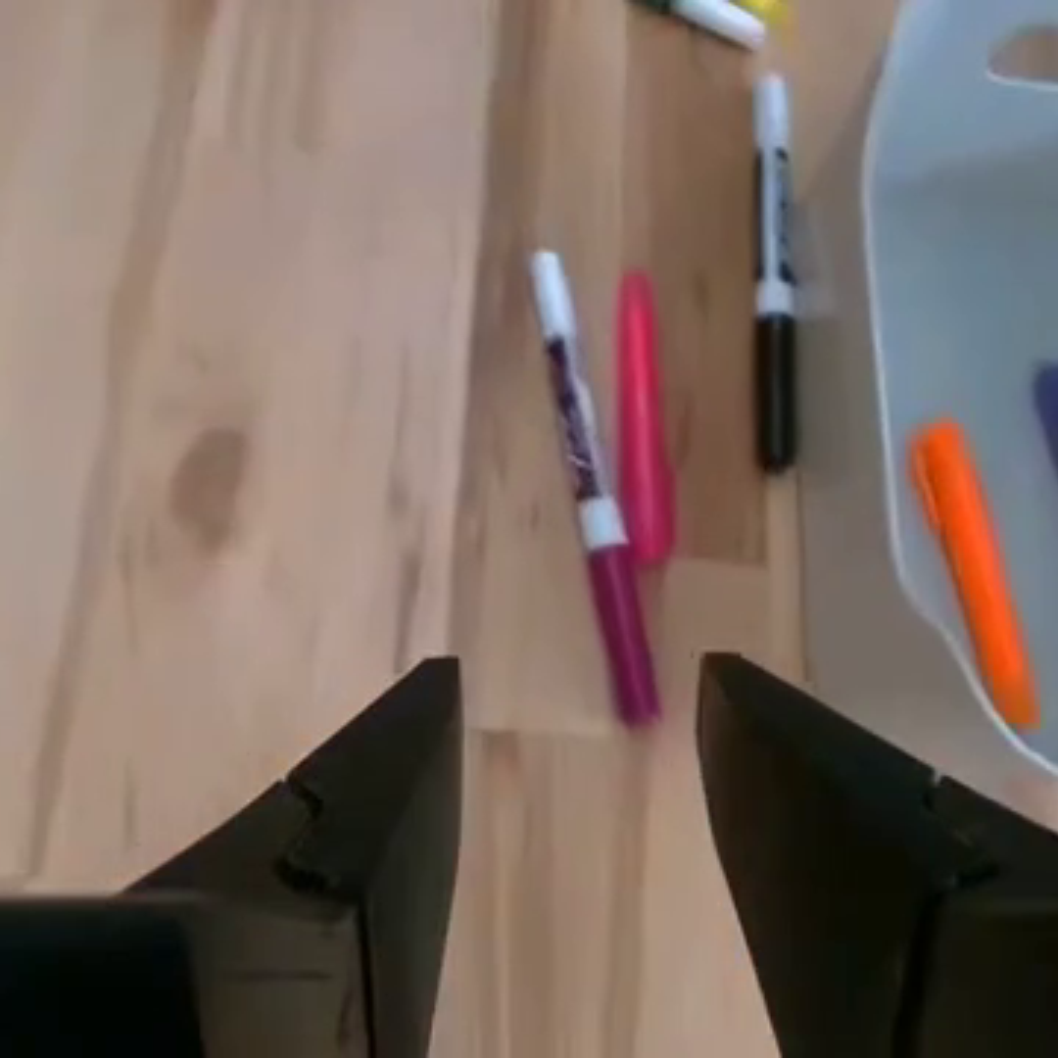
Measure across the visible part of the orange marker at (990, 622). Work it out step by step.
Real span ≈ 8.8 cm
Opposite edges: (928, 425), (1024, 730)
Apparent span = √((1024 − 928)² + (730 − 425)²) = 320 px
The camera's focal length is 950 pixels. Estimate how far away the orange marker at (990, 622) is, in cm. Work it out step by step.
Distance = focal length × real span ÷ apparent span = 950 × 8.8 ÷ 320 = 26.1 cm
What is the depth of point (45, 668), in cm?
23.0
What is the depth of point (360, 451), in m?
0.258
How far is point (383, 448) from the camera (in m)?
0.259
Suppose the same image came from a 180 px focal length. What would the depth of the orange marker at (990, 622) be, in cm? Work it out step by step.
Distance = focal length × real span ÷ apparent span = 180 × 8.8 ÷ 320 = 5.0 cm
